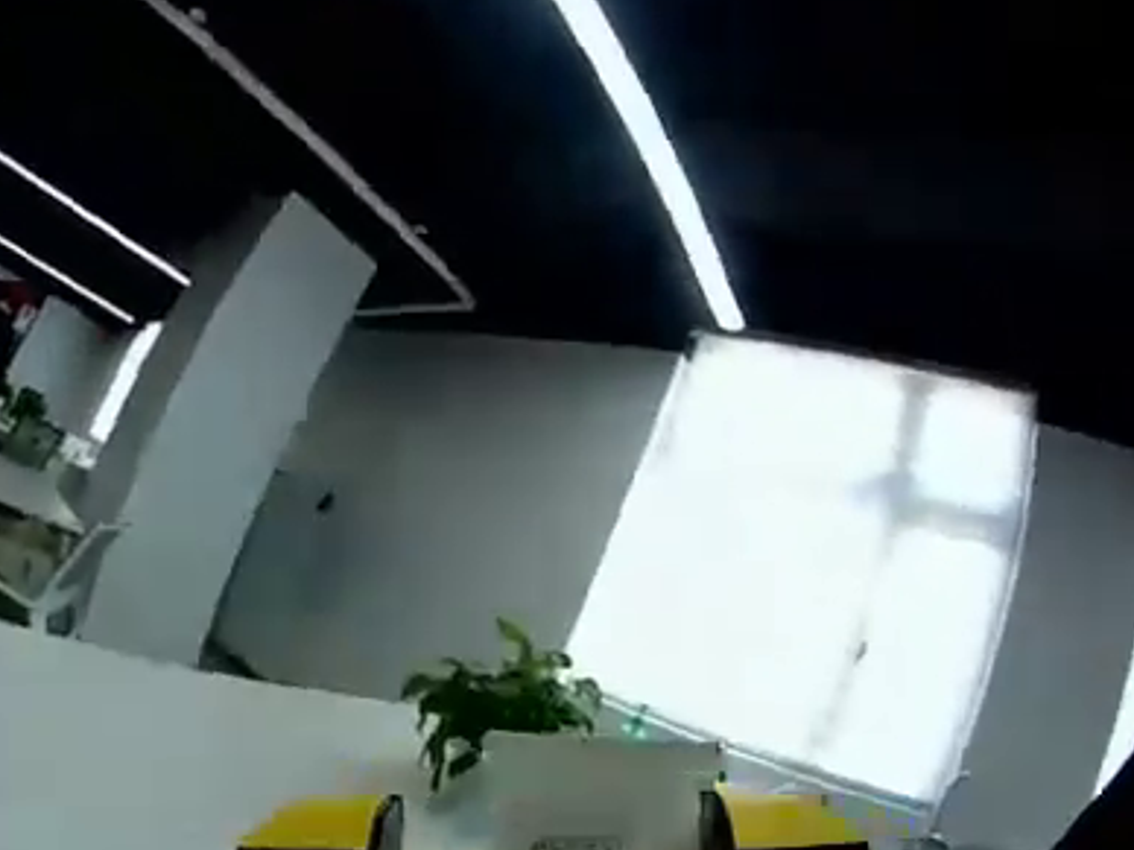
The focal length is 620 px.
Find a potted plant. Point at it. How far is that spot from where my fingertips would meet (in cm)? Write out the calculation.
Where the fingertips would meet: pixel (540, 752), depth ≈ 12.4 cm
Potted plant: pixel (466, 702), depth ≈ 109.6 cm
Ahead = object depth - fingertip depth = 109.6 - 12.4 = 97.2 cm
Right of the fingertips ≈ -15.7 cm
Down from the fingertips ≈ 29.5 cm
Straight-line distance = √(ahead² + right² + down²) = √(97.2² + (-15.7)² + 29.5²) = 102.8 cm
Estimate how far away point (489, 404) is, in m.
3.489
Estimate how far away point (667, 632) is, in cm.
264.9
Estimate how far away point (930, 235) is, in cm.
189.3
